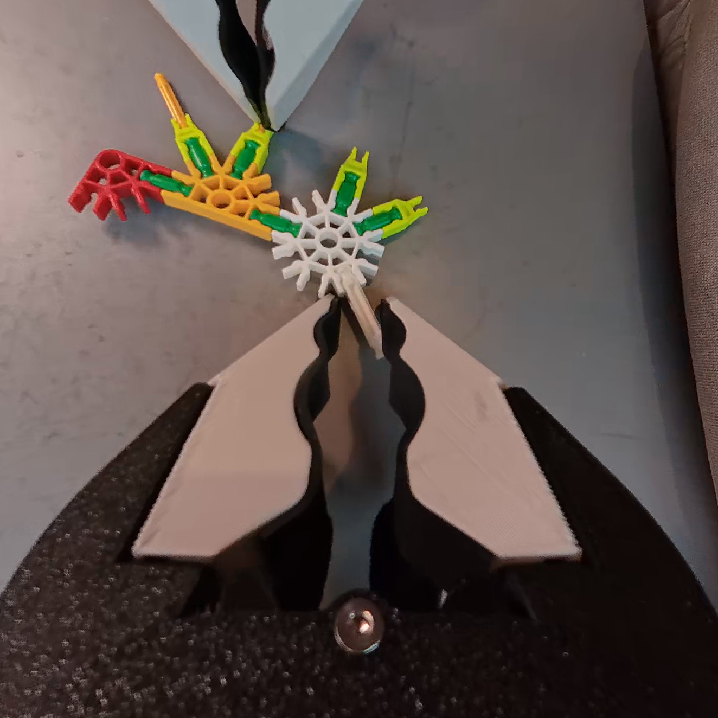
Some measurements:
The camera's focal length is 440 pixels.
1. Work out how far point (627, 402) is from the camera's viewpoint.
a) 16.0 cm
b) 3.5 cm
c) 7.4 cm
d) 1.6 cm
a
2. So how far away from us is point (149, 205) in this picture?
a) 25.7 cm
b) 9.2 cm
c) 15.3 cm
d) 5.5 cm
c
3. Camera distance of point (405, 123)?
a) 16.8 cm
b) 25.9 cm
a
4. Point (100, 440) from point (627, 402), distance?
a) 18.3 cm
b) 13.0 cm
a
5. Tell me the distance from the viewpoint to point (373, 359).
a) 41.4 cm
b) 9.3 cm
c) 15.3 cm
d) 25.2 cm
c
